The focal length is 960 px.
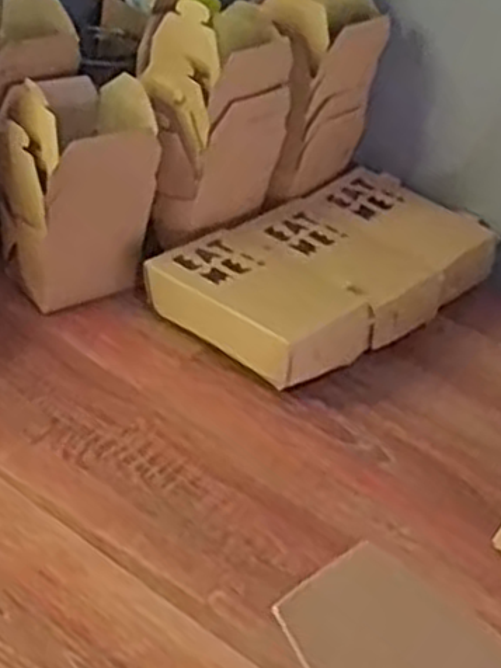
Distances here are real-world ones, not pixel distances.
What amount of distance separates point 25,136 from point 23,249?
0.084 m

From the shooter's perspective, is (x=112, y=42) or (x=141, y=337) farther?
(x=112, y=42)

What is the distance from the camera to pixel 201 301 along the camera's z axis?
2.324ft

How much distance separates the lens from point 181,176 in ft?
2.428

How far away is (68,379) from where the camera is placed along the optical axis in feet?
2.201

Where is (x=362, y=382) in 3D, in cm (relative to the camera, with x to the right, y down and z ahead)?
(8.2, 3.5, 72.8)

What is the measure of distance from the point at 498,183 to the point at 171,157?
29.6cm

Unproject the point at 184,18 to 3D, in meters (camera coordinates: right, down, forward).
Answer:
(-0.049, -0.238, 0.712)

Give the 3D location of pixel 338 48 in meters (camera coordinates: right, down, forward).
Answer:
(0.072, -0.233, 0.781)

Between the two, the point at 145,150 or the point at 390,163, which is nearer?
the point at 145,150

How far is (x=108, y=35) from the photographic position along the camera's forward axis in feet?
2.808

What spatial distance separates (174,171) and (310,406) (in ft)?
0.682

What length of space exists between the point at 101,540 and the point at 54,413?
0.107 m

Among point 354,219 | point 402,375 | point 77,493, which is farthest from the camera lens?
point 354,219

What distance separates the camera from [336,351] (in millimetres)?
694

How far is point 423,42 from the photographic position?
0.836m

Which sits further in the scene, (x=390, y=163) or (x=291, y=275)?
(x=390, y=163)

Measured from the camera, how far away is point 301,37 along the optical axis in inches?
30.34

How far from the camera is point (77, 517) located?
572mm

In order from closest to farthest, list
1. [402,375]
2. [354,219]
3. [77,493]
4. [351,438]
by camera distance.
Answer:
1. [77,493]
2. [351,438]
3. [402,375]
4. [354,219]

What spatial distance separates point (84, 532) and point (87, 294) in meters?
0.240

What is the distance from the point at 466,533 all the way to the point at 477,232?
1.012ft

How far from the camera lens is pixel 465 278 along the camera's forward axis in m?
0.829
